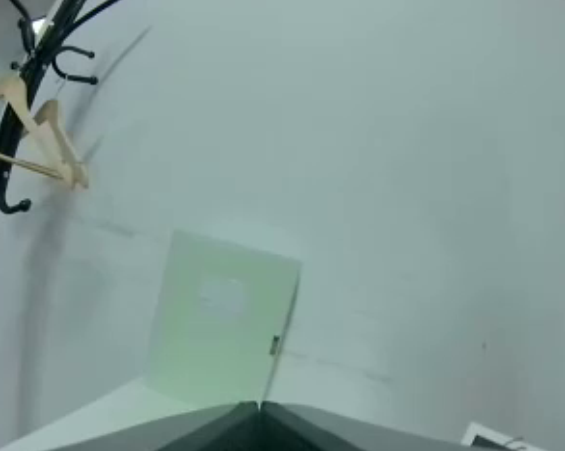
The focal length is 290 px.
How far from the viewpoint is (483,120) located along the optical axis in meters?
0.583

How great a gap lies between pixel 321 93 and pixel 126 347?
73.0cm

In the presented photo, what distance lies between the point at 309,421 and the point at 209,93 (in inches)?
28.13

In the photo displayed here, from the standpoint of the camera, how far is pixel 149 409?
40.5 centimetres

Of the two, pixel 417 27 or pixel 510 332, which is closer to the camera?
pixel 510 332

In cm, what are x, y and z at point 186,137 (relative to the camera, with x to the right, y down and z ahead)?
(-22.0, -20.7, 64.8)

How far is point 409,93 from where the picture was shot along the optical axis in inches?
23.99

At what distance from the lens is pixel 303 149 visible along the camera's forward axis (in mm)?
612

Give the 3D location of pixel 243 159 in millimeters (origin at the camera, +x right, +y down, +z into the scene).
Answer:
(-82, -144, 622)

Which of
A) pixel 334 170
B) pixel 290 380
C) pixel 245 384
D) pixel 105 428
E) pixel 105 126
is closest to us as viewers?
pixel 105 428

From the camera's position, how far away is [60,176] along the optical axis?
0.432 m

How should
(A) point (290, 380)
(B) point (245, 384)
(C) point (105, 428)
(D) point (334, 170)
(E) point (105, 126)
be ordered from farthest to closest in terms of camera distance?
(E) point (105, 126) → (D) point (334, 170) → (A) point (290, 380) → (B) point (245, 384) → (C) point (105, 428)

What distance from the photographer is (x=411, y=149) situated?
0.588 metres

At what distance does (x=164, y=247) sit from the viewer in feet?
1.998

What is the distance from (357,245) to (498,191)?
1.088ft

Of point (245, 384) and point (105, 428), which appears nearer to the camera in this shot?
point (105, 428)

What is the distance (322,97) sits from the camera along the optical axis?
0.627 m

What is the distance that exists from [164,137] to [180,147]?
0.053 m

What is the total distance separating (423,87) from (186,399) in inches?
32.32

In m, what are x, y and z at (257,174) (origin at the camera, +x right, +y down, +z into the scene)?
(-0.052, -0.108, 0.613)

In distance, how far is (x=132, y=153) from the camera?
0.660 metres

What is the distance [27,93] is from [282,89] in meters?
0.558

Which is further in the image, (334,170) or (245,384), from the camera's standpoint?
(334,170)
